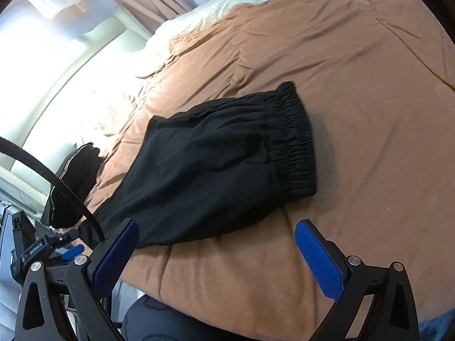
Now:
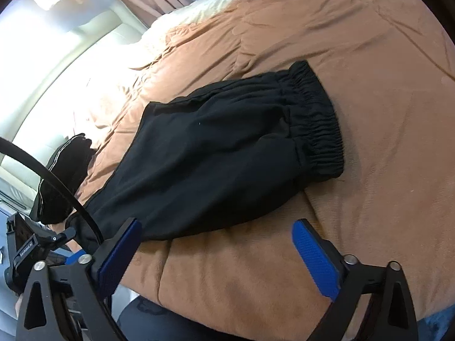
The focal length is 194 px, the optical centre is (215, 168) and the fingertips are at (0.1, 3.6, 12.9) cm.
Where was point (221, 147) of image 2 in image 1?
[211, 167]
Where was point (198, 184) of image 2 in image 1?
[191, 198]
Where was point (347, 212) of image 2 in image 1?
[321, 227]
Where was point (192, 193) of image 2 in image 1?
[186, 206]
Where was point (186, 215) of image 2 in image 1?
[182, 224]
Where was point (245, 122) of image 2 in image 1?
[231, 145]
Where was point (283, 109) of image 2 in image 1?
[263, 135]
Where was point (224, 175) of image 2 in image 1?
[212, 192]
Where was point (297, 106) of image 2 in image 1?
[277, 131]
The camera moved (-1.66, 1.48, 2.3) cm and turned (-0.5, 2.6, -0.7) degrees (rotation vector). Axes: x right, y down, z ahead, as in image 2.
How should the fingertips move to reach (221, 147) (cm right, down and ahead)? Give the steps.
Match in image 1: (211, 167)
Lens distortion: small
With the camera's turn undone = (211, 167) rotated by (0.5, -2.6, 0.7) degrees = (202, 165)
Parallax in x = 202 − 221 = -19 px
Pixels from centre = 202 − 215 = -13 px
Depth = (focal length × move right − pixels from centre × move ahead) ÷ parallax = (194 × (-1.66) − (-13) × 2.3) ÷ (-19) = (-322.04 − (-29.9)) ÷ (-19) = -292.14 ÷ (-19) = 15.4 cm
Right of the camera = (x − centre x) × depth ÷ focal length = (221 − 215) × 15.4 ÷ 194 = 0.5 cm
Down from the camera = (y − centre y) × depth ÷ focal length = (147 − 168) × 15.4 ÷ 194 = -1.7 cm
From the fingertips = (right, down, depth) − fingertips = (0.5, -1.7, 15.4) − (0.1, 3.6, 12.9) = (0.4, -5.3, 2.5) cm
Is that point where the fingertips would close? no
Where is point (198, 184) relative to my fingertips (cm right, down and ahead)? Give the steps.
Match in image 1: (191, 198)
Lens distortion: small
With the camera's turn undone = (191, 198) rotated by (0.5, -2.6, 0.7) degrees = (182, 196)
Parallax in x = 182 − 198 = -16 px
Pixels from centre = 182 − 215 = -33 px
Depth = (focal length × move right − pixels from centre × move ahead) ÷ parallax = (194 × (-1.66) − (-33) × 2.3) ÷ (-16) = (-322.04 − (-75.9)) ÷ (-16) = -246.14 ÷ (-16) = 15.4 cm
Right of the camera = (x − centre x) × depth ÷ focal length = (198 − 215) × 15.4 ÷ 194 = -1.3 cm
Down from the camera = (y − centre y) × depth ÷ focal length = (184 − 168) × 15.4 ÷ 194 = 1.3 cm
From the fingertips = (right, down, depth) − fingertips = (-1.3, 1.3, 15.4) − (0.1, 3.6, 12.9) = (-1.4, -2.3, 2.5) cm
Is that point where the fingertips would close? no
